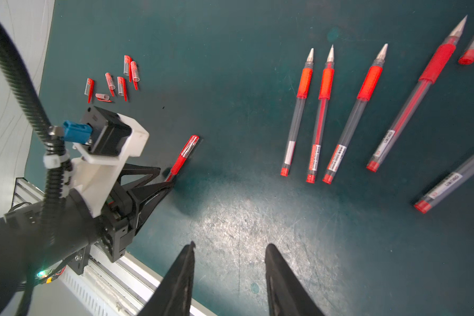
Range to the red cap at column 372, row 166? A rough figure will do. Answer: 17 cm
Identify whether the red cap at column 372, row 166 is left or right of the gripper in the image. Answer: Right
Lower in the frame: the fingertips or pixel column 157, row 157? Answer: The fingertips
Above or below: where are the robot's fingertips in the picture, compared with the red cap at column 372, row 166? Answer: Below
